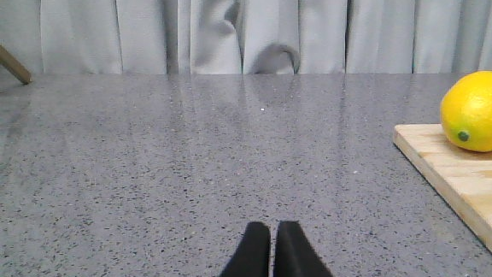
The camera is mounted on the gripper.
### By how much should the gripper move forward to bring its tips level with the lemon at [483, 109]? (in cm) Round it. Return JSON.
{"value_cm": 23}

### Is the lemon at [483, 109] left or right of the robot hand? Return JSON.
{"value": "right"}

